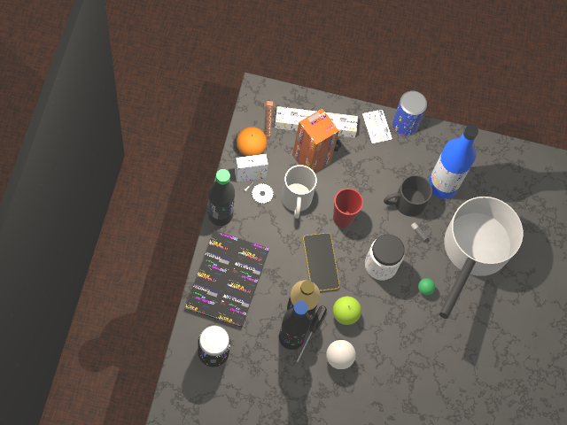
The camera sees the ball at x=340, y=354 at a depth of 2.48 m.
The z-distance from the camera to the jar at x=213, y=346 is 2.43 m.
The box at x=315, y=141 sits 2.55 m from the camera.
For point x=150, y=156 versus the bottle at x=221, y=199, closer to the camera is the bottle at x=221, y=199.
The distance from the box at x=315, y=141 to the ball at x=340, y=354 is 0.49 m.
Seen from the camera, point x=260, y=129 lies at a depth of 2.69 m.
The camera is separated from point x=126, y=289 by 3.33 m.
